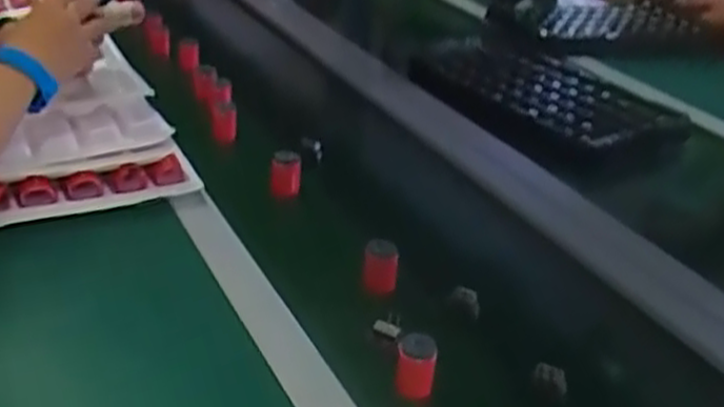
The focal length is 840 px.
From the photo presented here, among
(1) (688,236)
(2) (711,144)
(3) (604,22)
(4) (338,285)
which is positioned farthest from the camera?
(1) (688,236)

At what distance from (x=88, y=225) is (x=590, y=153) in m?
0.608

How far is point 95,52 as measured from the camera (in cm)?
85.6

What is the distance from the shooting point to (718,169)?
171.7cm

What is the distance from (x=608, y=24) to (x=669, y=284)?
0.811 meters

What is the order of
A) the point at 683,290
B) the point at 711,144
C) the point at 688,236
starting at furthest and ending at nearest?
the point at 688,236, the point at 711,144, the point at 683,290

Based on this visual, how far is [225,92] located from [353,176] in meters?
0.218

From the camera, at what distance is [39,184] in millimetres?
790

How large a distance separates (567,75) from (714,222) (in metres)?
0.775

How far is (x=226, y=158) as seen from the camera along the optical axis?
103.4 centimetres

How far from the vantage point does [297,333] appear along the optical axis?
0.802 meters

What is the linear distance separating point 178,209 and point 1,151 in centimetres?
17.1

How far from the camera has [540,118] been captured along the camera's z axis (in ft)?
3.692

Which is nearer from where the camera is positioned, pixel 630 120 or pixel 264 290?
pixel 264 290

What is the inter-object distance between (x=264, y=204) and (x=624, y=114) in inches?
19.67

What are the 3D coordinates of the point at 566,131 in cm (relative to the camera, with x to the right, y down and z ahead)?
(27.0, -9.4, 110.7)

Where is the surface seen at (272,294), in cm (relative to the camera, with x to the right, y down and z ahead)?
(-9.2, 9.3, 84.9)

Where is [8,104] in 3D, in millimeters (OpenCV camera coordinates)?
(-312, -87, 736)

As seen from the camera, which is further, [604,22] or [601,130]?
[604,22]

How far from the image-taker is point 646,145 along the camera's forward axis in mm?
1050

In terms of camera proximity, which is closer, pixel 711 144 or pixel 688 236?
pixel 711 144

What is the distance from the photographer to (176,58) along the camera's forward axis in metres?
1.201

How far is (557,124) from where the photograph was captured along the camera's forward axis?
1.116 metres
